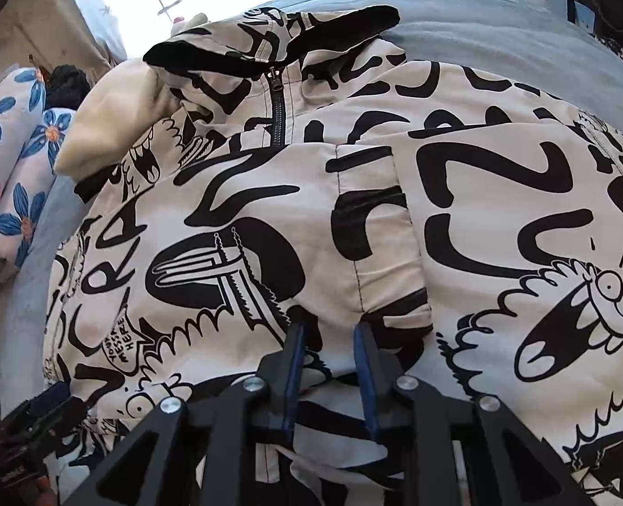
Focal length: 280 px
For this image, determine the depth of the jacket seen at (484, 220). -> 12.1 centimeters.
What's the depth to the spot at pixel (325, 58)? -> 22.1 centimeters.
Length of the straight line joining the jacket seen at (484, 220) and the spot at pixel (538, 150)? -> 8.7 centimeters.
